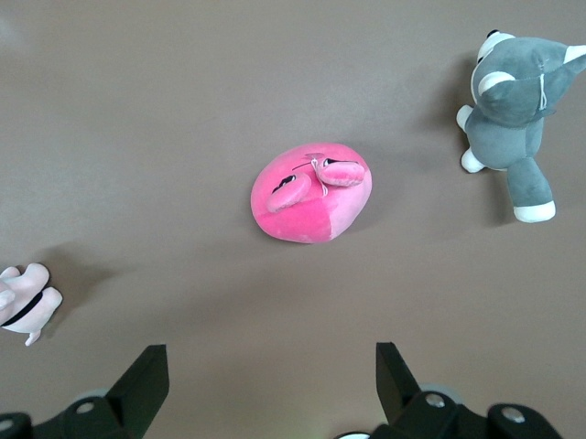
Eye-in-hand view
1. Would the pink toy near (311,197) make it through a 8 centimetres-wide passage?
no
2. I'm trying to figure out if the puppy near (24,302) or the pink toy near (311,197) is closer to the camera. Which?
the pink toy
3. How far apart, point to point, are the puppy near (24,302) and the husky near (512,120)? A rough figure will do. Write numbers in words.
eighty-one centimetres
